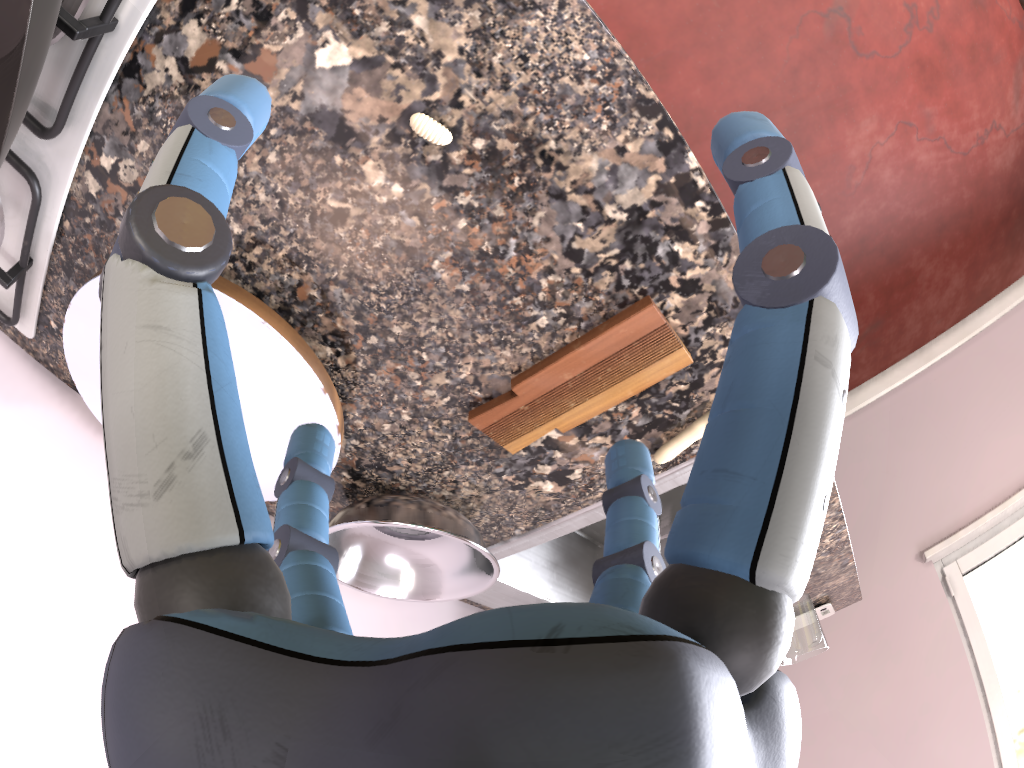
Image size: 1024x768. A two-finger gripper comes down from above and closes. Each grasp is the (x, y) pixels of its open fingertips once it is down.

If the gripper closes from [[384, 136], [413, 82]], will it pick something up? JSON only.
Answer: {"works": false, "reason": "misses"}

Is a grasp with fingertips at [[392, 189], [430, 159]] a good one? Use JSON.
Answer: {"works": false, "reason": "misses"}

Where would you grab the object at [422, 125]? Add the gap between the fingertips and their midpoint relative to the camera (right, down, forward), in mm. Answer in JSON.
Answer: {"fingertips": [[416, 149], [447, 105]], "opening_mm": 34, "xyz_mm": [-48, -153, 257]}

